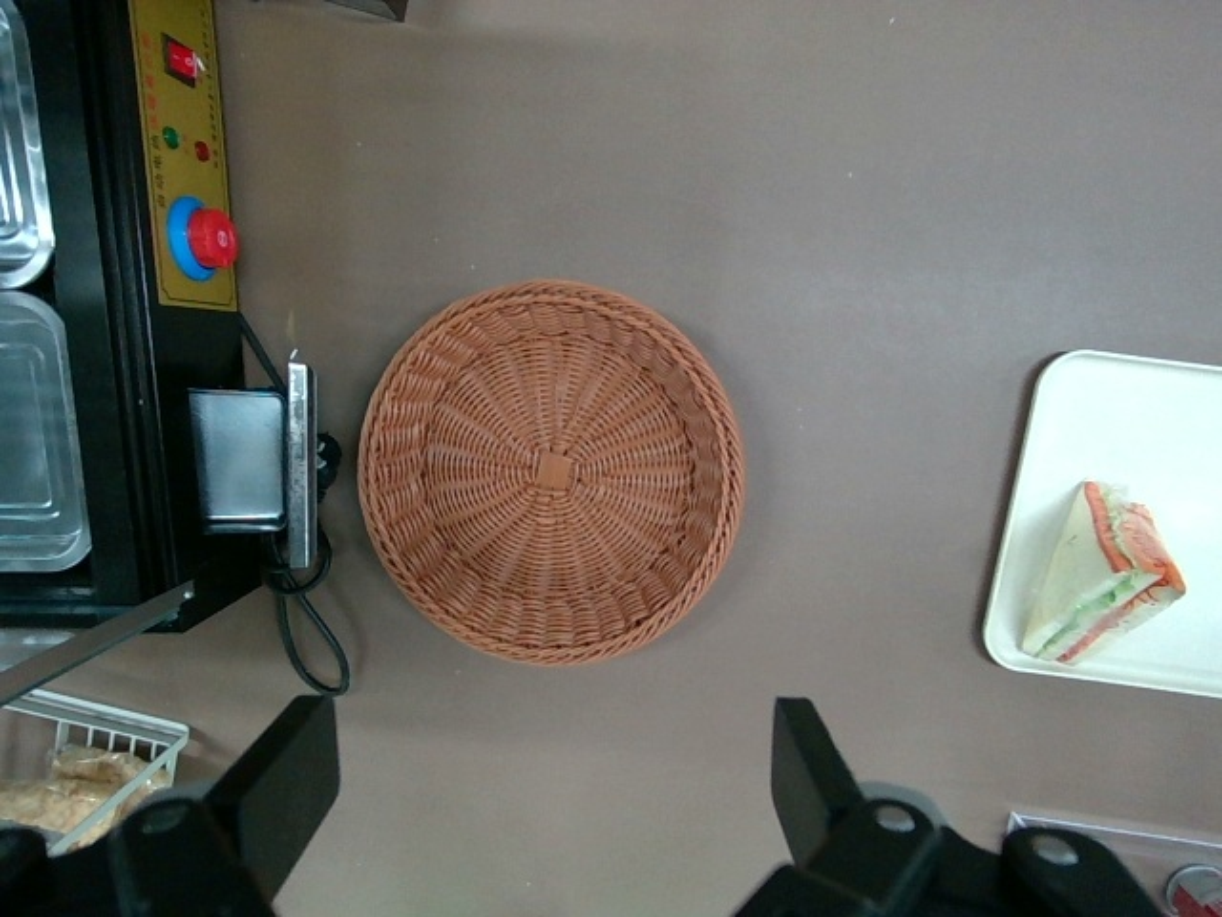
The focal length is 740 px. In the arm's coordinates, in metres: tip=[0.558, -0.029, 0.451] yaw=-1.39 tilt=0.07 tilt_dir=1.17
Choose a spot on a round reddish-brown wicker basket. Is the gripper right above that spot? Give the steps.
Round reddish-brown wicker basket: pixel (552, 472)
Spot straight below the gripper: (629, 464)
Offset right in the picture ≈ -0.062 m
Offset up in the picture ≈ -0.006 m
Picture right, in the arm's axes = (cos(yaw), sin(yaw)) = (cos(-1.39), sin(-1.39)) = (0.180, -0.984)
Picture up, in the arm's axes = (-sin(yaw), cos(yaw)) = (0.984, 0.180)
Move = offset right · picture right + offset up · picture up = -0.062 · (0.180, -0.984) + (-0.006) · (0.984, 0.180) = (-0.017, 0.060) m
Goal = tip + move = (0.558, -0.029) + (-0.017, 0.060) = (0.541, 0.031) m
Distance to move = √((-0.017)² + 0.060²) = 0.062 m
Lined up (within 0.02 m)? 0.062 ≥ 0.02, so no
